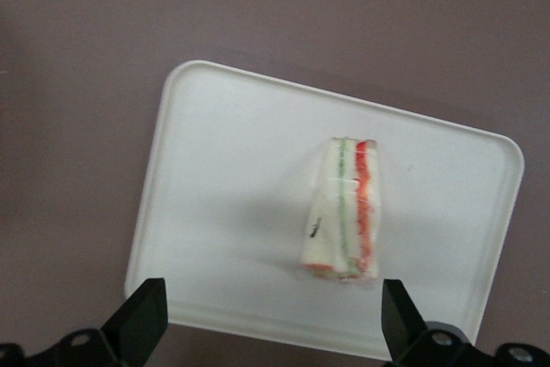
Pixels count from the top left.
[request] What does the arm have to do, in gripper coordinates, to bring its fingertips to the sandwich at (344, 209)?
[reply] right 0.053 m, down 0.021 m and forward 0.192 m
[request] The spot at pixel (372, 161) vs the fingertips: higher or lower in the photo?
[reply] higher
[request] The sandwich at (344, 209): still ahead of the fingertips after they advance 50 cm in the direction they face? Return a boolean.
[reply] false
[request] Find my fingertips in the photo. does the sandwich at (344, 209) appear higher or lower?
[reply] higher
